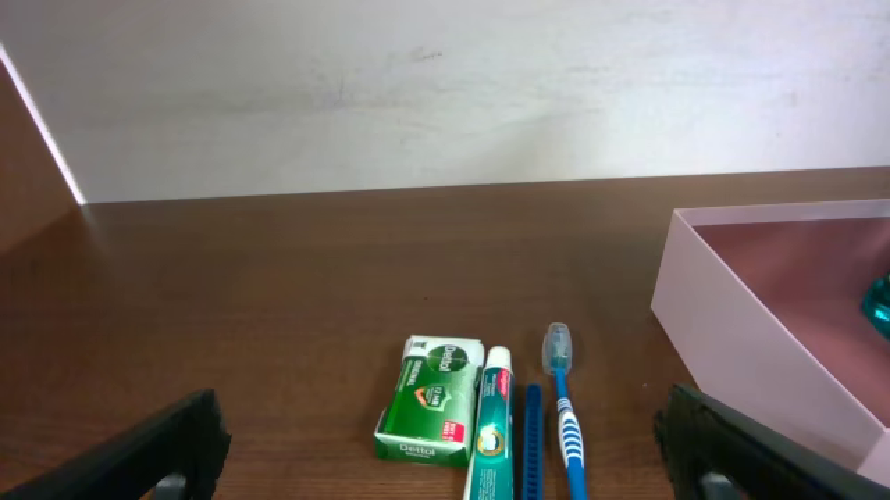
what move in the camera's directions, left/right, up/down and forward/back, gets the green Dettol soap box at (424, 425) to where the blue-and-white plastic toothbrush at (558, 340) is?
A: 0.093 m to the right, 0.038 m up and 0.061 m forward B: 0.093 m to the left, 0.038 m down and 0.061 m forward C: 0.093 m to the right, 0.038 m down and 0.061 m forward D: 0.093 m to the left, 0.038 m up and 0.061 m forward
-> A
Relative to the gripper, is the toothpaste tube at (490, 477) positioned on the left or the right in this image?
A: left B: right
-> B
